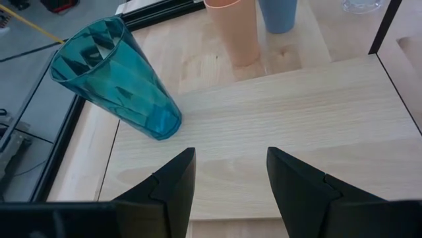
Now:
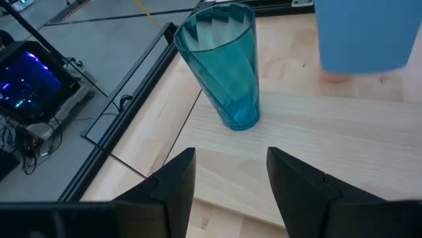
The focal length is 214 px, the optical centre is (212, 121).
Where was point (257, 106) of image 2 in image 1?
[173, 110]
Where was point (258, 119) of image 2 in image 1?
[180, 122]
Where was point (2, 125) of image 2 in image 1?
out of view
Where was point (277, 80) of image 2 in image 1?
[196, 77]
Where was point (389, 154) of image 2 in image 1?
[295, 119]
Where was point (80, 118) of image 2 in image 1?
[21, 172]
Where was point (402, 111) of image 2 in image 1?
[298, 78]
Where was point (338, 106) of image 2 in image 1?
[247, 88]
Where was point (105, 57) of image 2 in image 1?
[33, 97]
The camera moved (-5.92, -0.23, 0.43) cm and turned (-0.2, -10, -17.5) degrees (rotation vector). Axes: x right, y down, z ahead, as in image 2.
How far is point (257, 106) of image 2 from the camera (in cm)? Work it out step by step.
Same point in image 1: (173, 110)
Lens distortion: small
Corrected for the turn = (173, 110) rotated by (0.2, 10, 17.5) degrees = (215, 104)
Parallax in x = 215 − 257 = -42 px
Pixels from centre = 215 − 212 = 3 px
Depth = (focal length × move right − pixels from centre × move ahead) / parallax = (214 × (-5.92) − 3 × 0.43) / (-42) = (-1266.88 − 1.29) / (-42) = -1268.17 / (-42) = 30.2 cm
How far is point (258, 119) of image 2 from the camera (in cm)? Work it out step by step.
Same point in image 1: (180, 122)
Lens distortion: small
Corrected for the turn = (180, 122) rotated by (0.2, 10, 17.5) degrees = (218, 117)
Parallax in x = 218 − 258 = -40 px
Pixels from centre = 218 − 212 = 6 px
Depth = (focal length × move right − pixels from centre × move ahead) / parallax = (214 × (-5.92) − 6 × 0.43) / (-40) = (-1266.88 − 2.58) / (-40) = -1269.46 / (-40) = 31.7 cm
